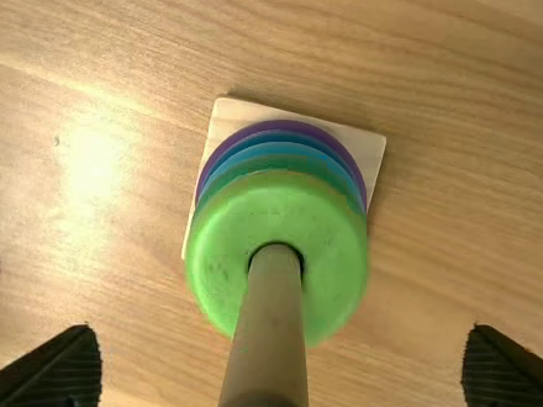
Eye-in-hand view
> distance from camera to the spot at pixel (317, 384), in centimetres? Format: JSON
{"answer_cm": 27.6}
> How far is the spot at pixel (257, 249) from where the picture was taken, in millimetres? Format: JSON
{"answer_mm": 135}
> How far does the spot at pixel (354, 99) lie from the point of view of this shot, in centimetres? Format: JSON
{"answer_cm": 24.0}
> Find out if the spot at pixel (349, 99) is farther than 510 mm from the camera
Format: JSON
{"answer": false}
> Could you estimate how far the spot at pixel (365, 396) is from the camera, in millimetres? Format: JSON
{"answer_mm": 277}
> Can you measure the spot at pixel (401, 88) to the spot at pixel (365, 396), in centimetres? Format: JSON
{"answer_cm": 17.3}
